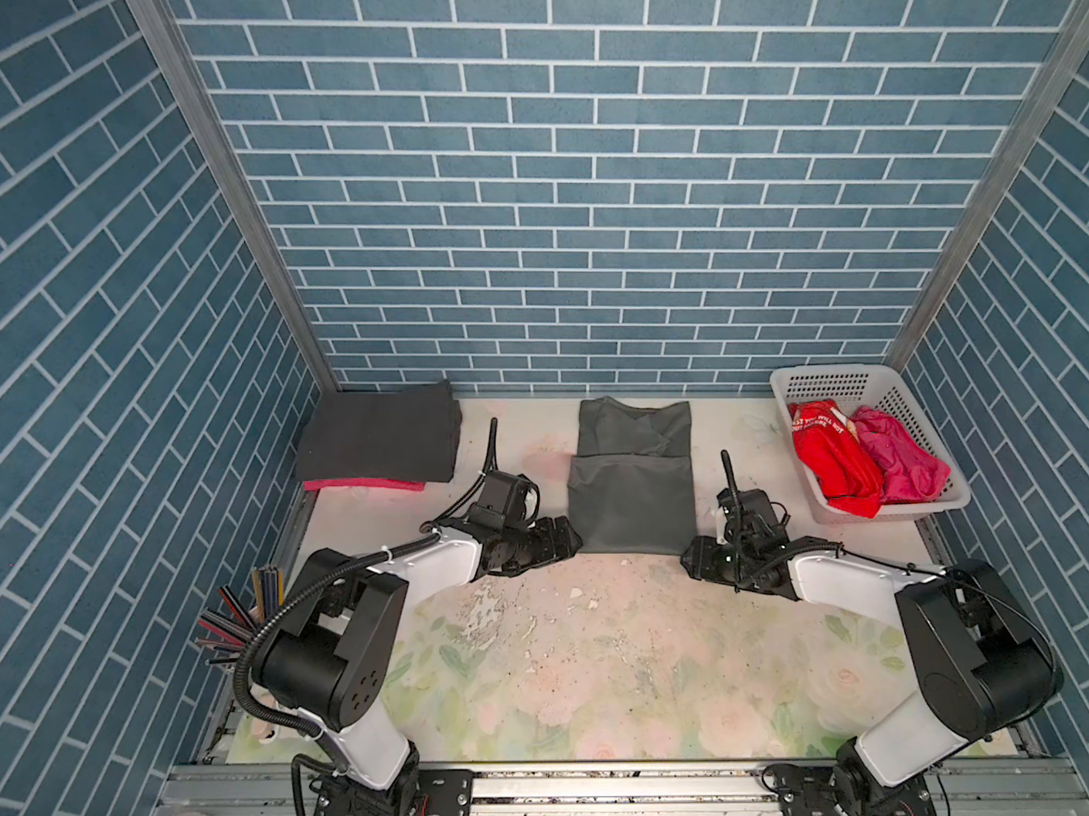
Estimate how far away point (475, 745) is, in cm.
79.9
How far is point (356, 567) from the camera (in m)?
0.519
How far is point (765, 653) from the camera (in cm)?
88.5
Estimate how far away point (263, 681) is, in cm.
47.8
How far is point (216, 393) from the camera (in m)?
0.870
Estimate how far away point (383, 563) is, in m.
0.533
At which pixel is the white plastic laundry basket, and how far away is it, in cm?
(791, 386), 116.4 cm
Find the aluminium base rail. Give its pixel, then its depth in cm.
(511, 802), 76.5 cm
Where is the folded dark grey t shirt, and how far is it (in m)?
(416, 423), 1.128 m
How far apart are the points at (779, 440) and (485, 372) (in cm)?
63.5
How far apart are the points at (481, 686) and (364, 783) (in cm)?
25.5
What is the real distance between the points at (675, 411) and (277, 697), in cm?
88.7
